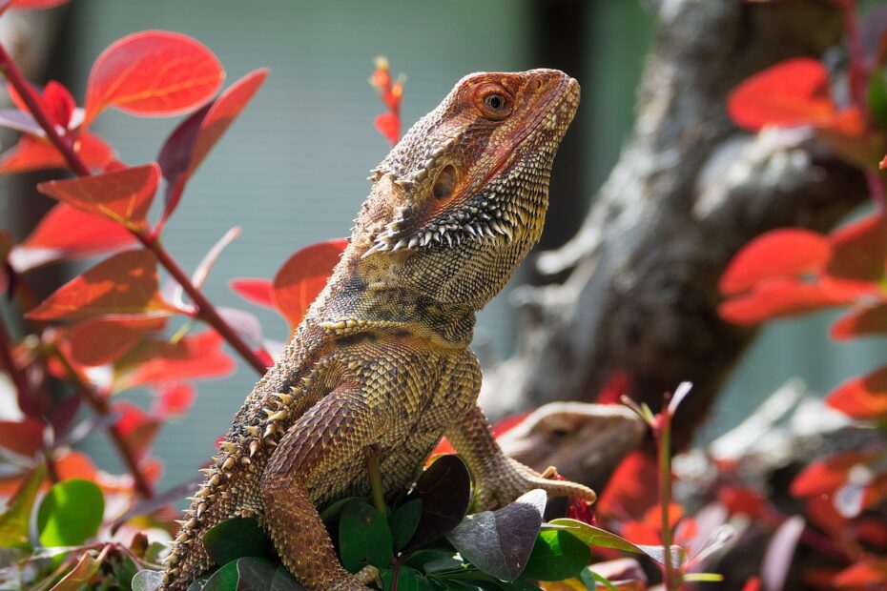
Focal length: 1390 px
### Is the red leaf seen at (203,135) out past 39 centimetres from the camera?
No

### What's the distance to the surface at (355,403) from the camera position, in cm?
21.5 centimetres

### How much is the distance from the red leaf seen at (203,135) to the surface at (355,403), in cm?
8.1 centimetres

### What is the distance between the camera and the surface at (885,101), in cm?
35.0 centimetres

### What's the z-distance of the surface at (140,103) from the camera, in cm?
27.8 centimetres

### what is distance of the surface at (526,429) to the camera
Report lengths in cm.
30.5 centimetres

